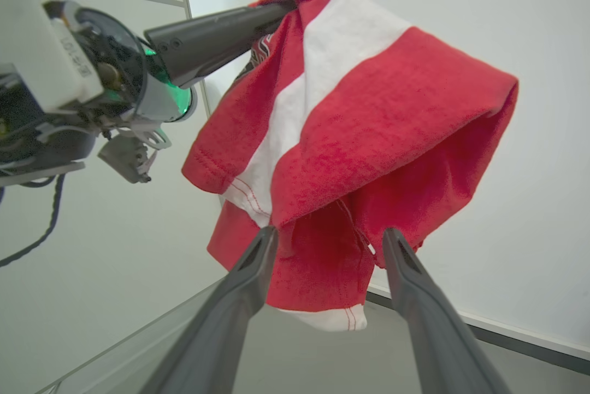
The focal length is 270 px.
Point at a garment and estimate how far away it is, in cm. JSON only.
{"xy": [345, 145], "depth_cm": 11.6}
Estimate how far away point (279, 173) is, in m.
0.13
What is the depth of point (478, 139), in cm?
12.9
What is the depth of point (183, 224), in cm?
76.9
